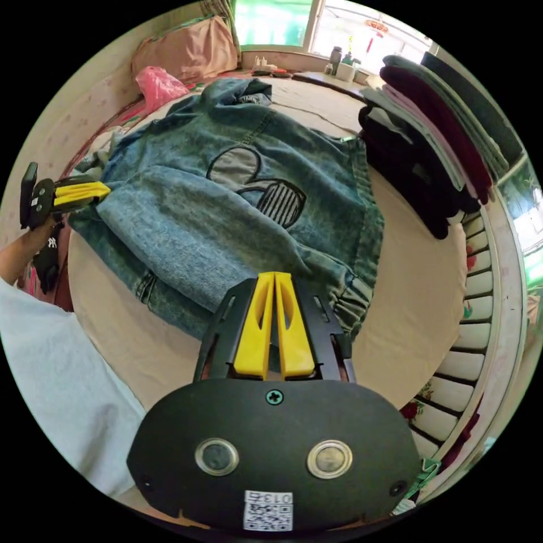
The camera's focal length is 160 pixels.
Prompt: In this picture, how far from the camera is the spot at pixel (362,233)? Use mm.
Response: 228

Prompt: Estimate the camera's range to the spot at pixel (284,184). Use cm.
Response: 24.9

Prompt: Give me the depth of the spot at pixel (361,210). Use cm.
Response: 22.8

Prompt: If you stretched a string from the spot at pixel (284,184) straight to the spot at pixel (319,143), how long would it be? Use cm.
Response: 16.1

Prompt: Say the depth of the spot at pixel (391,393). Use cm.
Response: 20.0

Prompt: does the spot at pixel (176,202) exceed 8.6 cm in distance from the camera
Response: yes

